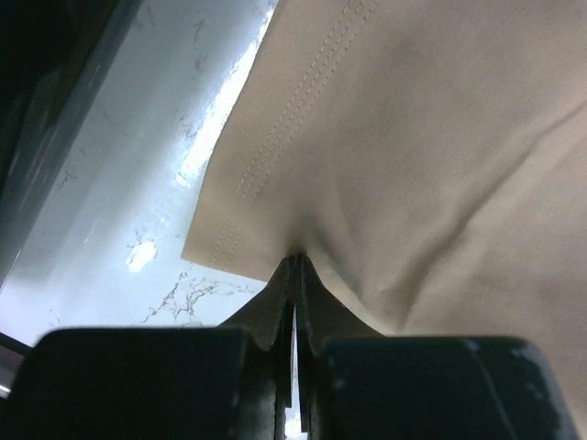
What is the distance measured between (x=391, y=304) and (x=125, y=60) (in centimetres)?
14.0

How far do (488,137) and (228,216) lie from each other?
0.331 feet

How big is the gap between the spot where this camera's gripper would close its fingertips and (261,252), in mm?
15

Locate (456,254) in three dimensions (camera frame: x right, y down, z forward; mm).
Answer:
(63, 13, 143)

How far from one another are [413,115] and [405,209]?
1.36 inches

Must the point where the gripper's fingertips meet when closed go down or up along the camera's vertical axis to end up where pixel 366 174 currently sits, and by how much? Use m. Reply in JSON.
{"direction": "up", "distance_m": 0.036}

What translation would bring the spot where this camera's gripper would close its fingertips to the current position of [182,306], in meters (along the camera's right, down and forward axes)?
(-0.053, 0.022, 0.019)

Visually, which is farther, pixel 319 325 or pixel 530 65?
pixel 530 65

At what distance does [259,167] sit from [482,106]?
0.266 ft

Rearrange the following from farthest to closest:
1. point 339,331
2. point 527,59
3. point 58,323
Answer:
point 58,323, point 527,59, point 339,331

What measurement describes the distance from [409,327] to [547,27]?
122 mm

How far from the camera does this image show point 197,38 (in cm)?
11.9

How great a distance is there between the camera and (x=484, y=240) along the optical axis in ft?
0.460

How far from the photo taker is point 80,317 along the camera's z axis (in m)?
0.176

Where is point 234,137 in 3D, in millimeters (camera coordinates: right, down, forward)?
(-24, -31, 132)

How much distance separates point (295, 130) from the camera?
0.129 meters

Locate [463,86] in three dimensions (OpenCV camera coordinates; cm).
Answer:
(5.5, -4.5, 11.9)

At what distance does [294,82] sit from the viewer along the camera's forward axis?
0.402ft

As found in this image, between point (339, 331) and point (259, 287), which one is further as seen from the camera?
point (259, 287)

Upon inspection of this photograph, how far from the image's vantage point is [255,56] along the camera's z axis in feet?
0.393

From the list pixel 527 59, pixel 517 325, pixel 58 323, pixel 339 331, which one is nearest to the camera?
pixel 339 331

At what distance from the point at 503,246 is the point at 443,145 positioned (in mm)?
49

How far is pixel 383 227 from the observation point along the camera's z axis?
0.140 metres

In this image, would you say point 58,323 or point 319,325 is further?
point 58,323

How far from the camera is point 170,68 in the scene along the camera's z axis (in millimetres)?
123

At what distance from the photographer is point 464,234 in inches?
5.50

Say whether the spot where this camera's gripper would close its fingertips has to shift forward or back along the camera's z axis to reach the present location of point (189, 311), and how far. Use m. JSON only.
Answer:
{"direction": "forward", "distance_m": 0.020}
